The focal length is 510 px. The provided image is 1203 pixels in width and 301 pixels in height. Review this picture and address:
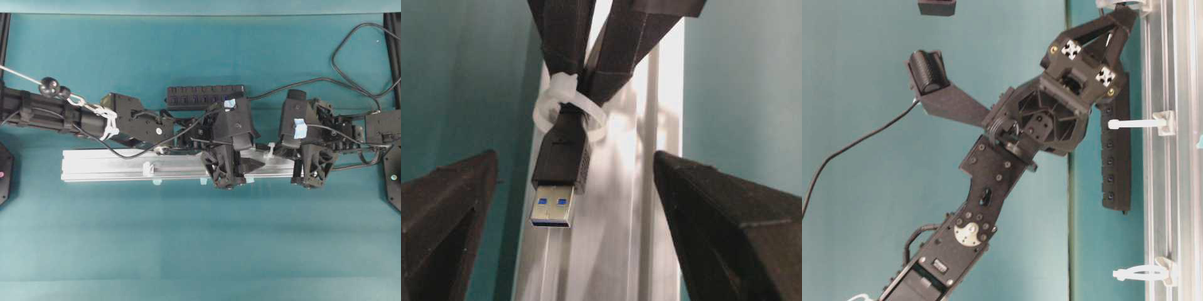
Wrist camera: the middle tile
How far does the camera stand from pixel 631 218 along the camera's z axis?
19.6 cm

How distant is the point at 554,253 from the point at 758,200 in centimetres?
10.8

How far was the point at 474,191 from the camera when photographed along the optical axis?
0.420 feet

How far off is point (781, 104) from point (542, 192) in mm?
133

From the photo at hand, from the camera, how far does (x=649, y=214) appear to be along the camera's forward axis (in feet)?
0.646

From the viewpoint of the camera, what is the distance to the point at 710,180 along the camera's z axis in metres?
0.116

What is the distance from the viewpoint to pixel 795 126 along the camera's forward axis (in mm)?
233

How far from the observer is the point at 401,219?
0.088 metres

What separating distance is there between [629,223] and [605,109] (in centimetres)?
4.8

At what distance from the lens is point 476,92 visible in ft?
0.747

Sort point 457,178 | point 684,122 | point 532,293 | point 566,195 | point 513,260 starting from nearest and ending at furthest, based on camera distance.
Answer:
point 457,178 → point 566,195 → point 532,293 → point 513,260 → point 684,122

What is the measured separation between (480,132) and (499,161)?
0.016m

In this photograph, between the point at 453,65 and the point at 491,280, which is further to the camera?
the point at 453,65

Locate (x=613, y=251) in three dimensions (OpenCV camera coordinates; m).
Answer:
(0.004, 0.038, 0.191)

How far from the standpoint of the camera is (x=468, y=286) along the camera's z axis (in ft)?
0.657

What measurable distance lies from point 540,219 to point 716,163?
101 millimetres

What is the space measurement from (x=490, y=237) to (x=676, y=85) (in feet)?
0.329

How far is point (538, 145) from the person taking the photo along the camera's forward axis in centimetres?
20.1

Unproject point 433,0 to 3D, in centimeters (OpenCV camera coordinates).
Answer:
(-8.1, -7.3, 24.2)

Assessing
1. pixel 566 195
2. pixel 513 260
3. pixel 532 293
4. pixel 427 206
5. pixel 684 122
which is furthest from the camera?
pixel 684 122

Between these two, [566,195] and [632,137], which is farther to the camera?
[632,137]

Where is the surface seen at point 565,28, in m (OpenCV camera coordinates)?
(-0.010, -0.035, 0.145)

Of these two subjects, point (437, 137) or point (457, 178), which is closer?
point (457, 178)
